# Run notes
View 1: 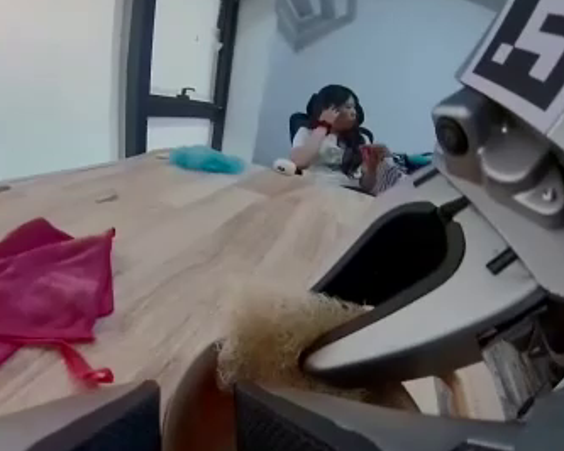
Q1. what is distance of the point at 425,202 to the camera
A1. around 12.4 centimeters

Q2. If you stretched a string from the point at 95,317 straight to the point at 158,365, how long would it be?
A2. around 6.0 centimeters

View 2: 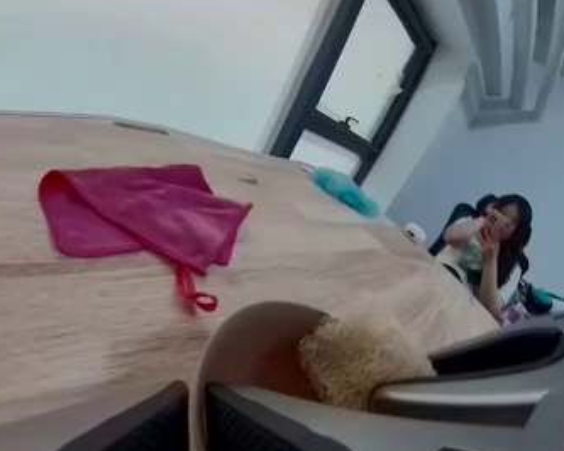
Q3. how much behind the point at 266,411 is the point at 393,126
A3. around 163.7 centimeters

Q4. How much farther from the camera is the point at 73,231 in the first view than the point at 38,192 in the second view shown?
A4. 7.9 centimeters

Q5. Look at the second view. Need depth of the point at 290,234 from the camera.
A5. around 33.2 centimeters

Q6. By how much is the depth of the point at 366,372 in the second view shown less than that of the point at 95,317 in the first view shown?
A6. 2.3 centimeters

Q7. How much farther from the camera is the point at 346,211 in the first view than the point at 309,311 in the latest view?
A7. 41.0 centimeters

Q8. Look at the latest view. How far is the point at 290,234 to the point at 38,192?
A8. around 28.1 centimeters

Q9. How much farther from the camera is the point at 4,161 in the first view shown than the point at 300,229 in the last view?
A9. 9.3 centimeters

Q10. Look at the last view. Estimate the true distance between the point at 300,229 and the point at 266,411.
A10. around 29.9 centimeters

